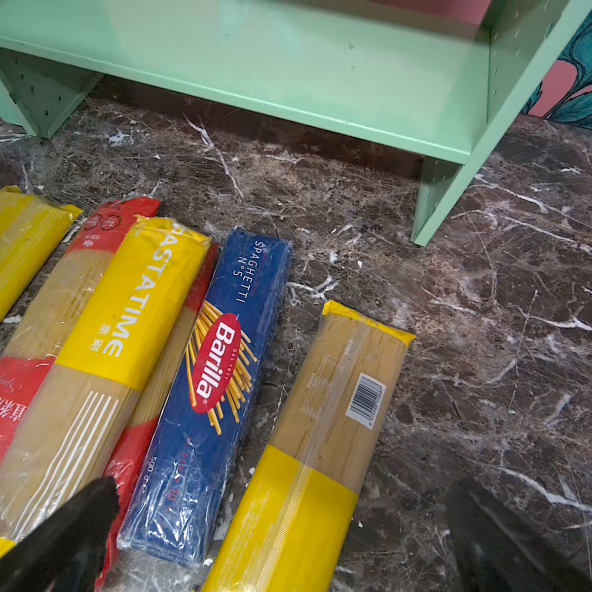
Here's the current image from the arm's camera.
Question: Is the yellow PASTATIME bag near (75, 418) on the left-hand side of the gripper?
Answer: Yes.

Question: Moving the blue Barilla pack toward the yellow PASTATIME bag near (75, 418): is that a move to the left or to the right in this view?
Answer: Left.

